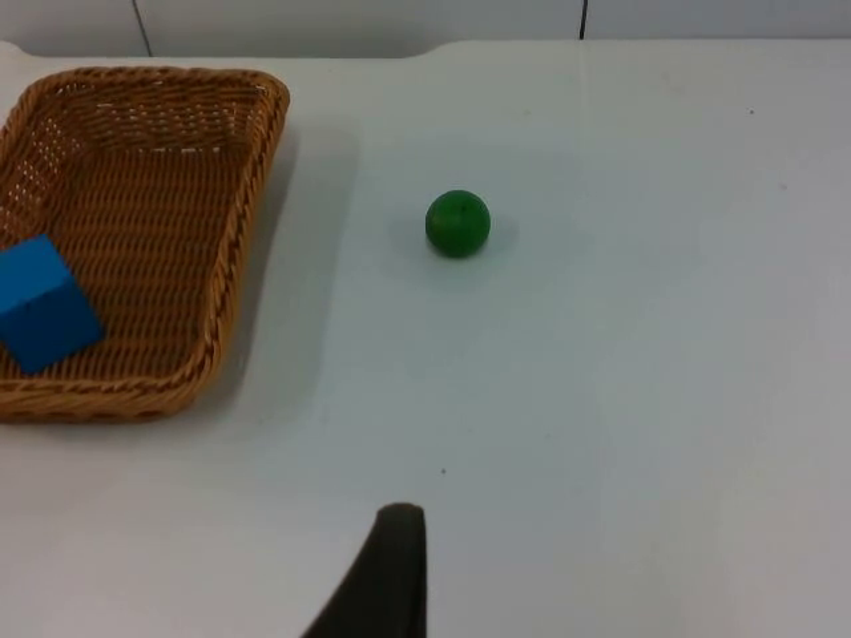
If someone behind the camera can't find the blue cube seen at (48, 322), should I say check to the right or left of the green ball? left
With y pointing up, when moving the mouse from the green ball to the blue cube seen at (48, 322), is the vertical offset positive or negative? negative
Suppose the planner mirrors the frame horizontally. Which side, left or right, holds the blue cube seen at (48, 322)? right
Calling sorted(objects, key=lambda o: o.y) on pixel coordinates with y pointing down, which is first, the green ball or the blue cube seen at (48, 322)? the green ball
